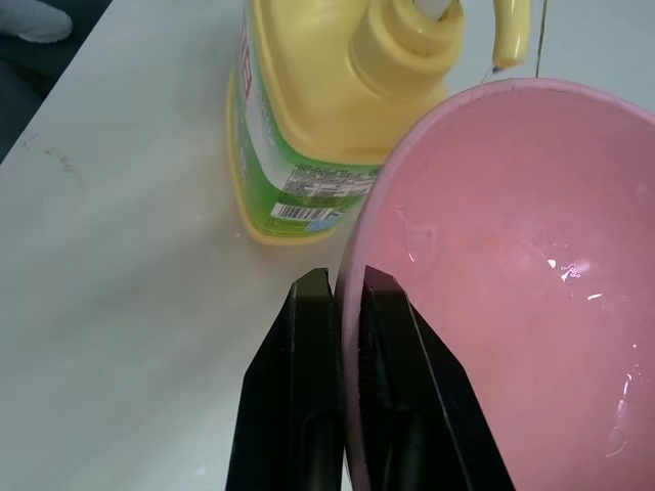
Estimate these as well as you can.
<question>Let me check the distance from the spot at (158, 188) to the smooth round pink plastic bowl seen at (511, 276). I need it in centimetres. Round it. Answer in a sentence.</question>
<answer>A straight line from the spot at (158, 188) to the smooth round pink plastic bowl seen at (511, 276) would be 20 cm long.</answer>
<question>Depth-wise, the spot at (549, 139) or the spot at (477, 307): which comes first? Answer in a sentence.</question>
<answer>Of the spot at (549, 139) and the spot at (477, 307), the lower depth value goes to the spot at (549, 139).</answer>
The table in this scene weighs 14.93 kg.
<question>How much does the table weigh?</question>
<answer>The table weighs 14.93 kg.</answer>
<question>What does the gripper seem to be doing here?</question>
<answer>Gripping a bowl by its rim</answer>
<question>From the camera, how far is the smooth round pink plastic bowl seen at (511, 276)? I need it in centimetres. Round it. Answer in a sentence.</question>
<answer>The distance between the lens and the smooth round pink plastic bowl seen at (511, 276) is 14 cm.</answer>
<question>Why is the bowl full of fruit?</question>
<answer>It isn't; no fruit is in it</answer>
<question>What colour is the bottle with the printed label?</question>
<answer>Yellow</answer>
